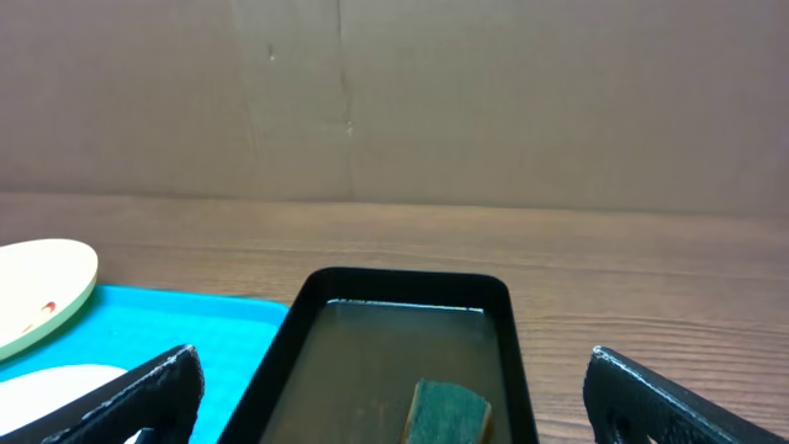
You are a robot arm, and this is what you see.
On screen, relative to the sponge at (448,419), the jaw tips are higher.
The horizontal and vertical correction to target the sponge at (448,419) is 35 mm right and 145 mm down.
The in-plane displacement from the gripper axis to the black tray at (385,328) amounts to 7 mm left and 171 mm down.
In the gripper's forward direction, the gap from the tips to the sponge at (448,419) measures 102 mm.
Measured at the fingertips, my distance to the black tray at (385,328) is 279 mm.
